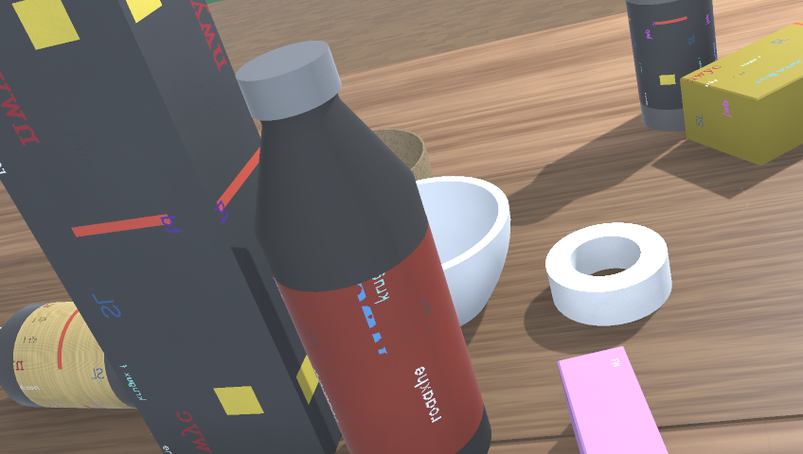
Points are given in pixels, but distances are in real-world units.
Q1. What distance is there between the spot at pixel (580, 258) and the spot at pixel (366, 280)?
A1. 16.3 centimeters

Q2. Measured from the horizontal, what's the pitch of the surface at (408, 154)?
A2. 87 deg

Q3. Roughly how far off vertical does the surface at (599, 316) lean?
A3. 0 deg

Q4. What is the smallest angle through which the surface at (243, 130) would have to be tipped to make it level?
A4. 90 deg

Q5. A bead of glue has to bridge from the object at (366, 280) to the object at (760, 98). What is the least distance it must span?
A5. 21.5 centimeters

